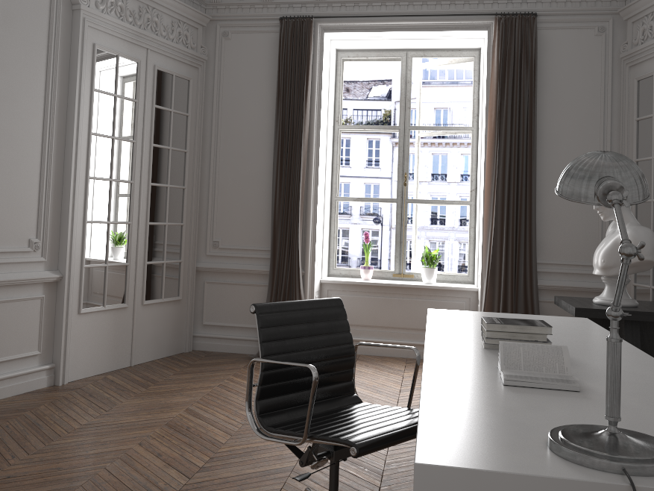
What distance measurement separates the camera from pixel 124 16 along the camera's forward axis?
16.7ft

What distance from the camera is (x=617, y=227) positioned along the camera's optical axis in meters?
4.60

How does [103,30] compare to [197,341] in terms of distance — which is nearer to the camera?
[103,30]

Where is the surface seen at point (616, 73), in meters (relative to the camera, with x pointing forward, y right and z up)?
(5.61, 2.49, 1.48)

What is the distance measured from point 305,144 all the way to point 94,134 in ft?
6.14

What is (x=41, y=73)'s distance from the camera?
4.50m

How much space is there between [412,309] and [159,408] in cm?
276

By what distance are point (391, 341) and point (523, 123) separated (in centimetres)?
233

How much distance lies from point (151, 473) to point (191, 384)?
1.72 metres

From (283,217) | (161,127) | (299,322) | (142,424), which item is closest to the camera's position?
(299,322)

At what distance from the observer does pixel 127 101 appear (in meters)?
5.22

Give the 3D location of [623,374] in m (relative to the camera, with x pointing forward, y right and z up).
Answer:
(2.33, 1.02, -0.44)

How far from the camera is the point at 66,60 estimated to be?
15.4 feet

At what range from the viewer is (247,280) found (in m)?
6.18

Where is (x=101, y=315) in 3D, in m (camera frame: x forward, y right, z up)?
(5.13, -1.74, -0.54)

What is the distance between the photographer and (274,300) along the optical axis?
602 centimetres

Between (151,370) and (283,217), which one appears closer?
(151,370)

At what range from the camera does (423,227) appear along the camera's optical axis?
942 centimetres

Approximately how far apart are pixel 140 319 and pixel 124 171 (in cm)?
124

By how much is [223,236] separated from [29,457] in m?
3.09

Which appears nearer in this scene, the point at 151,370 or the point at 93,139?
the point at 93,139

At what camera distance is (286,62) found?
19.6ft

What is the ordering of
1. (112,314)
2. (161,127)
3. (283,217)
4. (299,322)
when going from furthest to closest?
(283,217) → (161,127) → (112,314) → (299,322)
